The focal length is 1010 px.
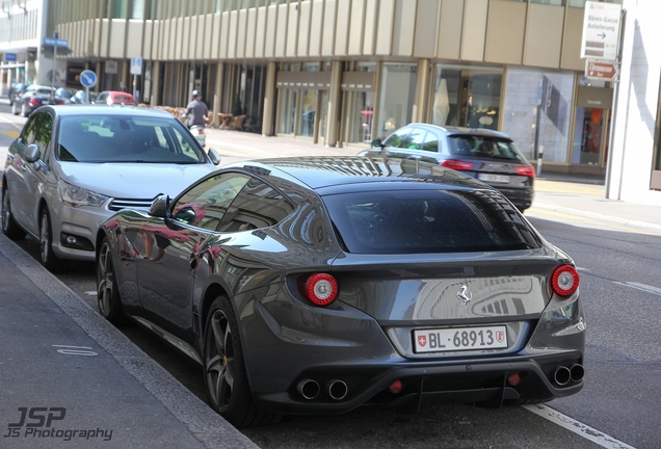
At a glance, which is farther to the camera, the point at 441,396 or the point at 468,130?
the point at 468,130

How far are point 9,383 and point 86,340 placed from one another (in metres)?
1.13

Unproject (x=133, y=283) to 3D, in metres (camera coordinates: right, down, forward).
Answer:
(-1.33, 0.40, 6.81)

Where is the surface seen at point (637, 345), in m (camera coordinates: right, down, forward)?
(2.38, 0.94, 7.79)

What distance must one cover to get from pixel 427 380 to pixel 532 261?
823 mm

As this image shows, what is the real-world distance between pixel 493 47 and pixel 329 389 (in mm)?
31814

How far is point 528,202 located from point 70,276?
9889 mm

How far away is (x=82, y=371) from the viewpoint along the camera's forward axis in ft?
18.5

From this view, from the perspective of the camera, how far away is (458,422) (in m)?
5.45

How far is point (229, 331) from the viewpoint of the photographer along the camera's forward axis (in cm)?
507

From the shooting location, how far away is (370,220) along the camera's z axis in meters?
5.04

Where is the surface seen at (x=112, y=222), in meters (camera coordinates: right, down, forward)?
(-1.61, -0.01, 7.42)

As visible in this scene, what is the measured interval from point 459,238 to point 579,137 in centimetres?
3307

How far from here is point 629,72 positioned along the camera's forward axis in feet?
82.9

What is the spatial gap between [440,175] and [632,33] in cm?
2099

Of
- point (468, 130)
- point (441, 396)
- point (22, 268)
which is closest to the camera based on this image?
point (441, 396)

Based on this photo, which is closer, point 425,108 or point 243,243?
point 243,243

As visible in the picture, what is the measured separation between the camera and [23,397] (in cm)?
507

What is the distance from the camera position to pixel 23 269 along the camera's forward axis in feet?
29.5

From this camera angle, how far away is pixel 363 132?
132 ft

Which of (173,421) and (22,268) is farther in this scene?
(22,268)

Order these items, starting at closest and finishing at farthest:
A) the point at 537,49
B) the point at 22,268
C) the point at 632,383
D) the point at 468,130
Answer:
the point at 632,383
the point at 22,268
the point at 468,130
the point at 537,49

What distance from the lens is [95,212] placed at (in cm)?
913
